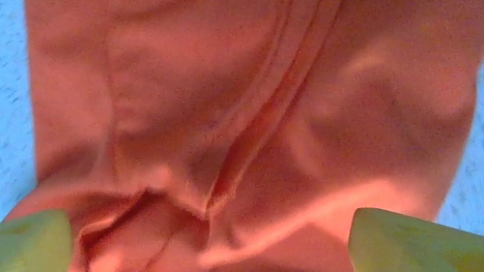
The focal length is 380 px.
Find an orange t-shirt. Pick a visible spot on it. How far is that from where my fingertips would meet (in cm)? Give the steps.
Where the fingertips would meet: at (209, 228), depth ≈ 9.3 cm
Orange t-shirt: at (259, 26), depth ≈ 17.3 cm
Ahead = object depth - fingertip depth = 17.3 - 9.3 = 8.0 cm
Right of the fingertips ≈ 2.4 cm
Down from the fingertips ≈ -6.3 cm
Distance = sqrt(ahead^2 + right^2 + down^2) = sqrt(8.0^2 + 2.4^2 + (-6.3)^2) = 10.5 cm
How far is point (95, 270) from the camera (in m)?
0.190
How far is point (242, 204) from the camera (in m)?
0.151
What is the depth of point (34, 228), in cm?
8.0
